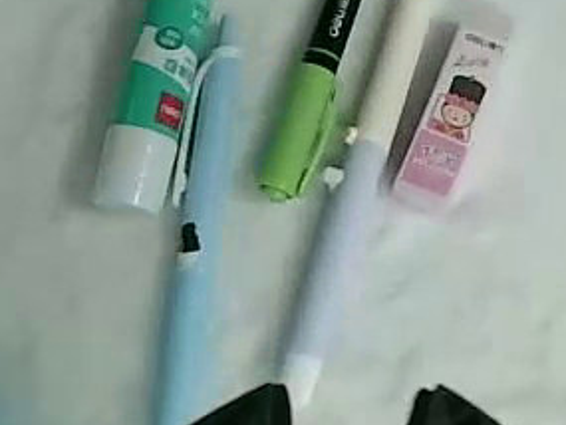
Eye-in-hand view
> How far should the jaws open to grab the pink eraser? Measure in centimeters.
1.7
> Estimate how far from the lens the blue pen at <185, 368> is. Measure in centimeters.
28.2
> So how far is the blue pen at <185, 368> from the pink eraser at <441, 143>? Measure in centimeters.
11.0
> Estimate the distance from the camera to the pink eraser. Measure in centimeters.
29.5
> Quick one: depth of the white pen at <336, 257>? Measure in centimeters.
28.8
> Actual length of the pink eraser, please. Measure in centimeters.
7.5
